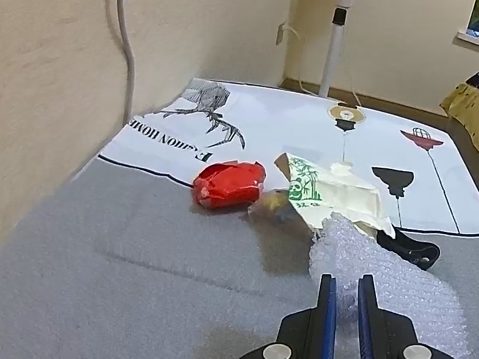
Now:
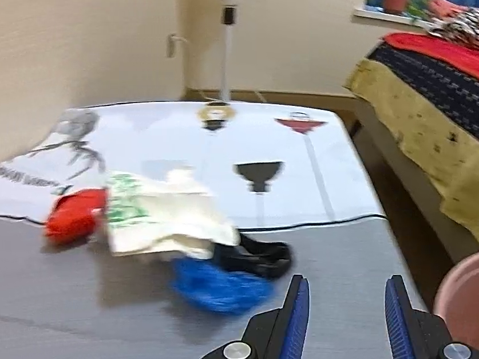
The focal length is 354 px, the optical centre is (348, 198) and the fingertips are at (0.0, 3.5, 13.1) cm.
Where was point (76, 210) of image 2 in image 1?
[237, 180]
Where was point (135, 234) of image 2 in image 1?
[316, 214]
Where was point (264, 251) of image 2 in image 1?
[415, 248]
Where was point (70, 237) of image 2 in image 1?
[228, 203]
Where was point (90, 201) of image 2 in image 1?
[249, 174]
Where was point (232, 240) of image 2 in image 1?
[392, 233]
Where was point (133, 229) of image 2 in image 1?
[313, 210]
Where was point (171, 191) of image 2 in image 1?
[346, 183]
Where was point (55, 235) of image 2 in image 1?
[213, 199]
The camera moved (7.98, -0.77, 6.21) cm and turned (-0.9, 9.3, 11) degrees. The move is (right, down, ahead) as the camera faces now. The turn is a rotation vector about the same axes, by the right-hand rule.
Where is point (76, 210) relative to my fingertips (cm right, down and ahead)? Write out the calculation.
Match in image 1: (237, 180)
Lens distortion: too large to triangulate
Estimated depth ~ 24.1 cm
Right of the camera ~ -23.7 cm
Down from the camera ~ 1.1 cm
From the fingertips = (right, down, depth) - fingertips = (-23.7, 1.1, 24.1) - (0.0, 3.5, 13.1) = (-23.7, -2.4, 11.0) cm
Between the fingers? no
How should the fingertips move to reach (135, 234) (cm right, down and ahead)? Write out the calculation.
Match in image 1: (316, 214)
Lens distortion: too large to triangulate
Estimated depth ~ 20.1 cm
Right of the camera ~ -14.0 cm
Down from the camera ~ 2.4 cm
From the fingertips = (right, down, depth) - fingertips = (-14.0, 2.4, 20.1) - (0.0, 3.5, 13.1) = (-14.0, -1.1, 7.0) cm
Between the fingers? no
